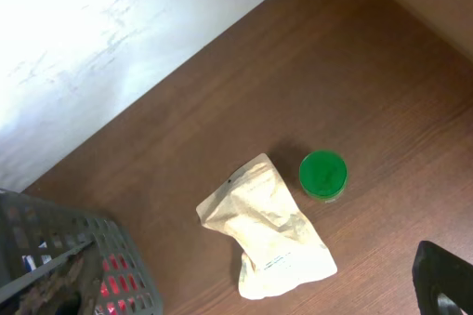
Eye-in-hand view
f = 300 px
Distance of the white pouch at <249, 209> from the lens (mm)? Along the camera's viewing axis, the white pouch at <249, 209> is 471 millimeters out.
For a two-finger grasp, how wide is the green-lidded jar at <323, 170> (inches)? Measured across, the green-lidded jar at <323, 170> comes to 2.5 inches.
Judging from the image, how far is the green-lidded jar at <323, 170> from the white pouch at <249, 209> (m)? The actual distance between the green-lidded jar at <323, 170> and the white pouch at <249, 209> is close to 0.135 meters.
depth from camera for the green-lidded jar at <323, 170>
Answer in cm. The green-lidded jar at <323, 170> is at a depth of 41.6 centimeters.
